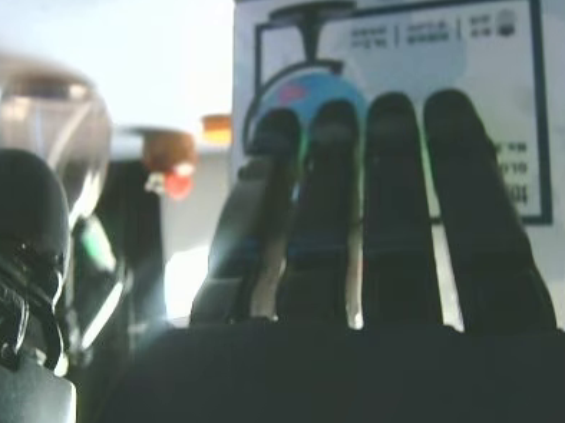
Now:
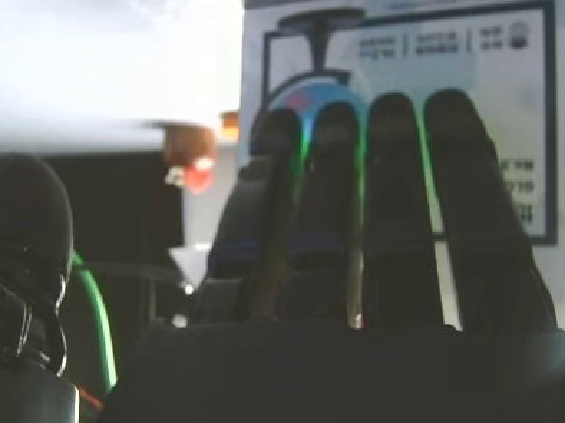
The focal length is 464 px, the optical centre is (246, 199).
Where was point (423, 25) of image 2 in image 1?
[414, 14]
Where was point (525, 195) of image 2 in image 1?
[519, 176]
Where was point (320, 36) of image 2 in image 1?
[312, 27]
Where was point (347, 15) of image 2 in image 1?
[338, 6]
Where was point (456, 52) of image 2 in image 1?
[447, 40]
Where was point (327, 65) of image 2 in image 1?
[320, 55]
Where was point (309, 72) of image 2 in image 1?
[301, 62]
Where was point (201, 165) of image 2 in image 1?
[181, 171]
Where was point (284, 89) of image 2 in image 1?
[277, 80]
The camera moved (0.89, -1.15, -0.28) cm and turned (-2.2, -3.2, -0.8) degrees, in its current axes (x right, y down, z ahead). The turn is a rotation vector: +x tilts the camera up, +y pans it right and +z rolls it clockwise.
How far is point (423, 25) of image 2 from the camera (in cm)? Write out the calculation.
Same point in image 1: (414, 14)
Lens distortion: small
Without the rotation = (414, 14) rotated by (2.2, 3.2, 0.8) degrees = (450, -9)
Parallax in y = -9 - 25 = -34 px
Pixels from centre = -9 - 199 = -208 px
Depth = (focal length · move down - pixels from centre · move ahead) / parallax = (464 · (-1.15) - (-208) · (-0.28)) / (-34) = (-533.6 - 58.24) / (-34) = -591.84 / (-34) = 17.4 cm
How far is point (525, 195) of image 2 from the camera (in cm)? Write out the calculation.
Same point in image 1: (519, 176)
Lens distortion: small
Without the rotation = (519, 176) rotated by (2.2, 3.2, 0.8) degrees = (556, 161)
Parallax in y = 161 - 195 = -34 px
Pixels from centre = 161 - 199 = -38 px
Depth = (focal length · move down - pixels from centre · move ahead) / parallax = (464 · (-1.15) - (-38) · (-0.28)) / (-34) = (-533.6 - 10.64) / (-34) = -544.24 / (-34) = 16.0 cm
